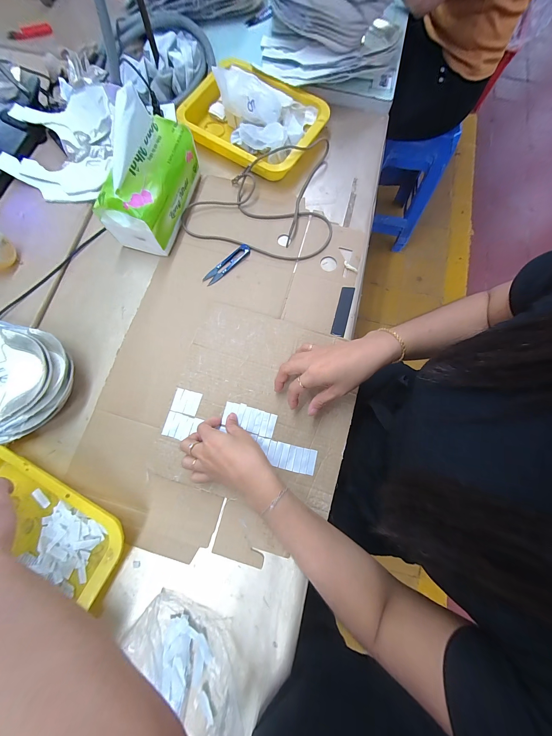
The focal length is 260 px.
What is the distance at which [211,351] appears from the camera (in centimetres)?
43.2

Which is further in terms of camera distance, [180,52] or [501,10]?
[501,10]

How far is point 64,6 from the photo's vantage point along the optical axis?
604 mm

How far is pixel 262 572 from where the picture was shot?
0.363 meters

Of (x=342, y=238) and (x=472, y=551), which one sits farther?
(x=342, y=238)

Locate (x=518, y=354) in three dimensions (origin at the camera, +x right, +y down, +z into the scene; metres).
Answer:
(0.179, -0.010, 0.192)

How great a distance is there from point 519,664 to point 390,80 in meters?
0.865

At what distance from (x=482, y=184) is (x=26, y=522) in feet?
7.155

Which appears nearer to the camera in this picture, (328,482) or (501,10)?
(328,482)

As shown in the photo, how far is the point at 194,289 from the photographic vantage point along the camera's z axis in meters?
0.461

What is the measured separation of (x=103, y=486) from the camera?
1.281 ft

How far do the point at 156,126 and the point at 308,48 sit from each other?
39.1 cm

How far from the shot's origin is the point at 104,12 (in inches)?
14.31

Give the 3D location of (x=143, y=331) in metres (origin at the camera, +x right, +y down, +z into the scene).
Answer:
(-0.226, -0.062, 0.446)

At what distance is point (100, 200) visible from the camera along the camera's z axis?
0.390 metres

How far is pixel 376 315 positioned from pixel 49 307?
1.156 m

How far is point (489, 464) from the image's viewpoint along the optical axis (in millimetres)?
188

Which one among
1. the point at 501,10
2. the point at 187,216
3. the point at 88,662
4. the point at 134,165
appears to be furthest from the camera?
the point at 501,10

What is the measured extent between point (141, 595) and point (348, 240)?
64.9cm

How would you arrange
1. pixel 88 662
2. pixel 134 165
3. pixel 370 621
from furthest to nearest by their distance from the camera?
1. pixel 134 165
2. pixel 370 621
3. pixel 88 662

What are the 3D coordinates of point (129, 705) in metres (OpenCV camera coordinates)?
(-0.083, 0.192, 0.149)

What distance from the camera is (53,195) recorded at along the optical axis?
497 mm

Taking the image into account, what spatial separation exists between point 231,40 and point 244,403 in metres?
0.768
